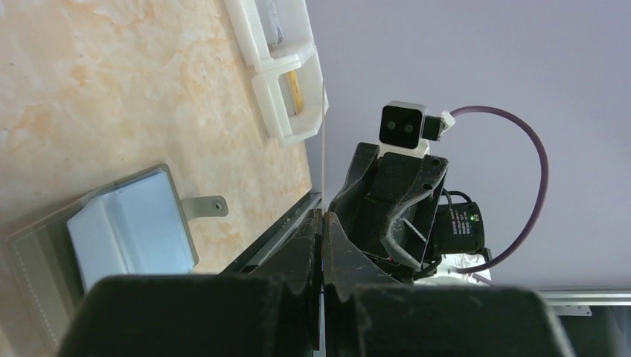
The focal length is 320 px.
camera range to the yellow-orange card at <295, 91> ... 60.3 cm
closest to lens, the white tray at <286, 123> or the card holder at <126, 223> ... the card holder
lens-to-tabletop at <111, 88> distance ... 24.9 cm
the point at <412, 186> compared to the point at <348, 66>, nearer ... the point at <412, 186>
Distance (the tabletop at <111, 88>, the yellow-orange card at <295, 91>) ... 38.4 cm
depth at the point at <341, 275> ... 7.7 cm
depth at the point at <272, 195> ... 52.8 cm
